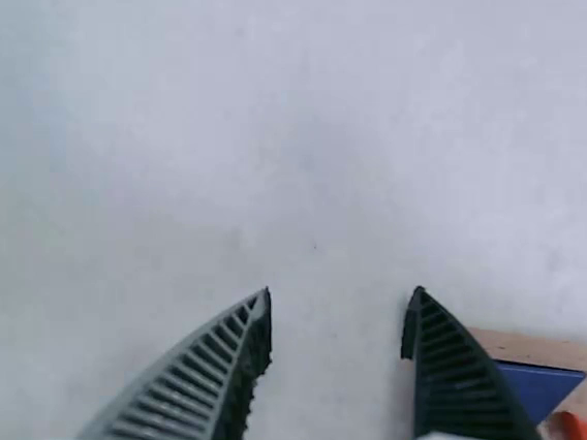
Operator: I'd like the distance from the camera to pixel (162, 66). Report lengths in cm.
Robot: 18.3 centimetres
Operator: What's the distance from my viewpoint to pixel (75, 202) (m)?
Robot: 0.175 metres
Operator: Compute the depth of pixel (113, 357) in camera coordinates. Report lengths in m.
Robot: 0.167 metres
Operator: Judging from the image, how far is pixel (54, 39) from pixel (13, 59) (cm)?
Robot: 1.7 centimetres
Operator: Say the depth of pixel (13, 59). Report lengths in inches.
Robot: 7.2 inches
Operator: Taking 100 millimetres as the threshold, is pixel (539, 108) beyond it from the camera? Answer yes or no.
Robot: yes
